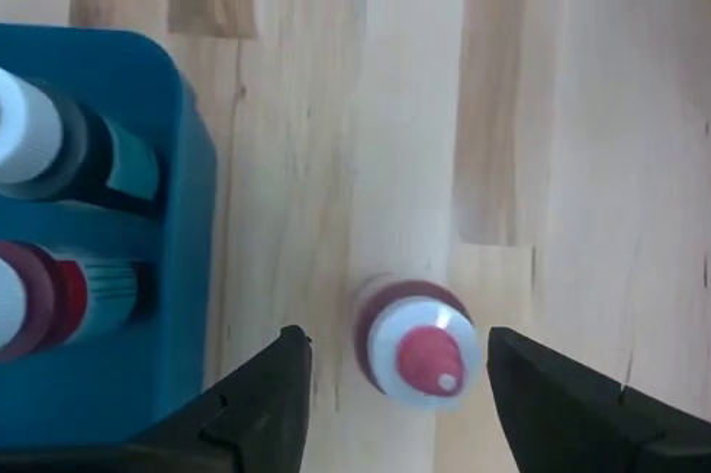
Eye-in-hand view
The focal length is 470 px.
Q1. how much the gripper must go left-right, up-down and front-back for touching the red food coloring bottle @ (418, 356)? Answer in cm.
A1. right by 0.4, down by 0.2, back by 0.2

